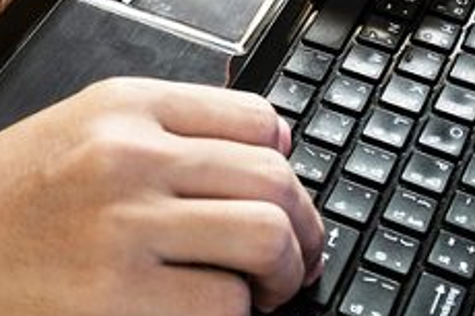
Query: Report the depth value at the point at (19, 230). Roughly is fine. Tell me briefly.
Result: From the viewpoint of this photo, the point at (19, 230) is 0.74 m away.
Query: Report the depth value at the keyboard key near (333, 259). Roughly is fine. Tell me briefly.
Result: From the viewpoint of this photo, the keyboard key near (333, 259) is 0.74 m away.
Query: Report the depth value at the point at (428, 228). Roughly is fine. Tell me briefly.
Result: From the viewpoint of this photo, the point at (428, 228) is 0.75 m away.
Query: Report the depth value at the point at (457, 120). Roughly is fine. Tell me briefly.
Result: From the viewpoint of this photo, the point at (457, 120) is 0.79 m away.
